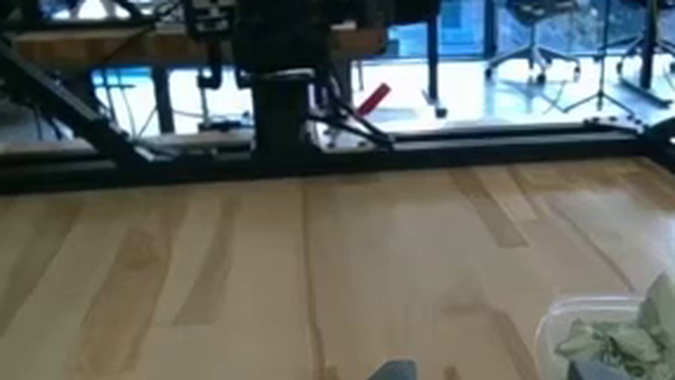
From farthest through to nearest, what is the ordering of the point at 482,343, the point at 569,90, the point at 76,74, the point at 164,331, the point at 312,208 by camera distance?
the point at 569,90 > the point at 76,74 > the point at 312,208 > the point at 164,331 > the point at 482,343

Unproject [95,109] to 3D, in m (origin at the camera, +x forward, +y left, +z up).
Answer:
(0.751, 0.218, 0.071)

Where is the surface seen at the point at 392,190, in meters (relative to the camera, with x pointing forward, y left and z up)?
(0.707, -0.052, -0.001)

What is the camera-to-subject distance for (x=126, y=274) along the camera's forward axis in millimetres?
561

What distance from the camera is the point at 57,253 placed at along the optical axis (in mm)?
607

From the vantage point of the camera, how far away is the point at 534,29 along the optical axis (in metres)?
4.527

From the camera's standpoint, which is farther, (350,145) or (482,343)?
(350,145)

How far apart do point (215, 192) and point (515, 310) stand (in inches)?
13.53

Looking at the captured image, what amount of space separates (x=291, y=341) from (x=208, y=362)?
1.92 inches

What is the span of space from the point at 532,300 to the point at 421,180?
0.266m

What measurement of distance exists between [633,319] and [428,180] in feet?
1.344

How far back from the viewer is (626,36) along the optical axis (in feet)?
14.752

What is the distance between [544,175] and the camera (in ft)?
2.368

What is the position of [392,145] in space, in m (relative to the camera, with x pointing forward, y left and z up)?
(0.771, -0.057, 0.043)

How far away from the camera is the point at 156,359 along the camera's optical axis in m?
0.445

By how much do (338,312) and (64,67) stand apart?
1501 mm

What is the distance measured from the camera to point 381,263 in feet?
1.810

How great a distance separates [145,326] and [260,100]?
1.000ft

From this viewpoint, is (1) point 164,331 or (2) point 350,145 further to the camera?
(2) point 350,145

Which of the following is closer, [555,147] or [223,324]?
[223,324]

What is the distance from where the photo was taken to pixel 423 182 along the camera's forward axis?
72.5 cm

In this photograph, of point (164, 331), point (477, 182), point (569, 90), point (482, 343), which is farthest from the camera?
point (569, 90)

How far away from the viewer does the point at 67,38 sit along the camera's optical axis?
1.809 m
